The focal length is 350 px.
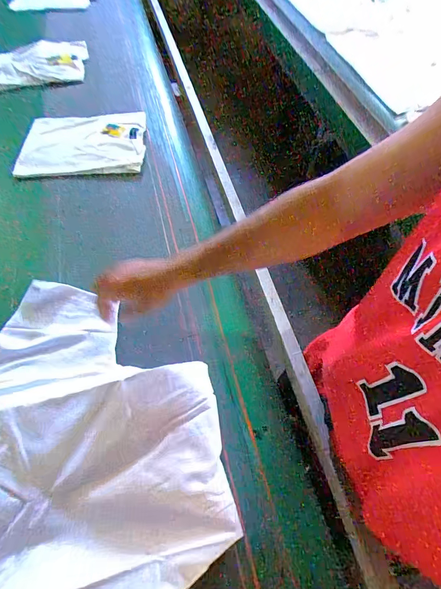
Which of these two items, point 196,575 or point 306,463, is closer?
point 196,575

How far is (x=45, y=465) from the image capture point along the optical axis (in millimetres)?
470

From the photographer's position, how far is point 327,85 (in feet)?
3.654

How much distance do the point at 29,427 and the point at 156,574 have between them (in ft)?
0.816

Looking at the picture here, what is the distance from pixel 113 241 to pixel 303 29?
842mm

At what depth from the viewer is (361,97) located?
117.5 cm

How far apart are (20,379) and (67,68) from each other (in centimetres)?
92.7

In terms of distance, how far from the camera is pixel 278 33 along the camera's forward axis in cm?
96.3

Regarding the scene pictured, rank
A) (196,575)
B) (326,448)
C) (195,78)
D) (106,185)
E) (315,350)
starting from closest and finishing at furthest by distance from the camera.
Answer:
(196,575) < (326,448) < (315,350) < (106,185) < (195,78)

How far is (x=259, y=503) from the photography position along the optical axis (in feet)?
1.610

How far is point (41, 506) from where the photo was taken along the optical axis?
450 millimetres

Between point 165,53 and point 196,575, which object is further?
point 165,53

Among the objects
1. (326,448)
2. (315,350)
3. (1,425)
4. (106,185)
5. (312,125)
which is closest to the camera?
(1,425)

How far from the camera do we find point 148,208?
2.904ft

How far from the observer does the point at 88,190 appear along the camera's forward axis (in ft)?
2.715

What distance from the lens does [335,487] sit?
0.489 metres

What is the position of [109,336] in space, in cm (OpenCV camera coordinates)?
(-19.1, 7.2, 59.5)

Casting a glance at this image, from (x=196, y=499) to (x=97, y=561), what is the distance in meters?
0.133

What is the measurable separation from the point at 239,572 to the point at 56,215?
0.832 metres

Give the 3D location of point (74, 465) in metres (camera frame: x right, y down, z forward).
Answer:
(-0.197, 0.232, 0.469)

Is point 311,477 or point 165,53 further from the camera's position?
point 165,53

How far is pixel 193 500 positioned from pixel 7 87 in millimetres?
1168

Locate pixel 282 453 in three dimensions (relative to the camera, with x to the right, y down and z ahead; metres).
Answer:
(0.094, 0.241, 0.526)
